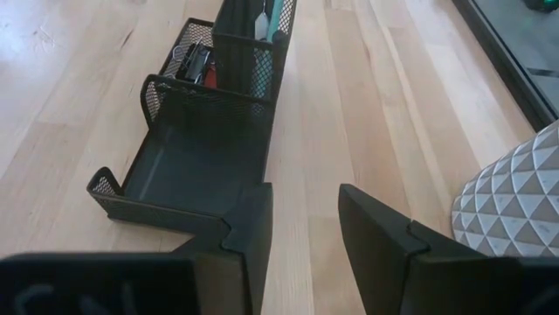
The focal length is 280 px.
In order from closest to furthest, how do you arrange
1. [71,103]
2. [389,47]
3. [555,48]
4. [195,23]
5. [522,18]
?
[71,103] → [195,23] → [389,47] → [555,48] → [522,18]

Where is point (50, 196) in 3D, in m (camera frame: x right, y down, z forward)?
(-0.168, 0.029, 0.205)

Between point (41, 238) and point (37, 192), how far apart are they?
0.119ft

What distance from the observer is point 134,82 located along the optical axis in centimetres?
27.6

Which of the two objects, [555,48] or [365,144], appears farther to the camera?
[555,48]

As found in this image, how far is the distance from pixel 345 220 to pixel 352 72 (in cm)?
28.1

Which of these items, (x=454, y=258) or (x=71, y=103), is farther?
(x=71, y=103)

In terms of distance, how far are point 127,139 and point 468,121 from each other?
361mm

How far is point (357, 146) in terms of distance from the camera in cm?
27.8

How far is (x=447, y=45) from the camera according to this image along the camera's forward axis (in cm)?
40.4

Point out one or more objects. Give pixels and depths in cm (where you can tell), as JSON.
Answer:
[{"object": "potted plant", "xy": [515, 201], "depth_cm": 18.8}, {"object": "black mesh organizer", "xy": [201, 150]}]

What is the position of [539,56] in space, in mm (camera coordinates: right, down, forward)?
(1802, -695, 1932)

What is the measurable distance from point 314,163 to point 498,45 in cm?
35.1

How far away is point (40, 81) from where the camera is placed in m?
0.258

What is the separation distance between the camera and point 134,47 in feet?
0.989

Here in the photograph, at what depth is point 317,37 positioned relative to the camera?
0.365 metres

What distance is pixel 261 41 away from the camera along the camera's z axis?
0.598ft

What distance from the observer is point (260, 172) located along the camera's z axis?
0.239m
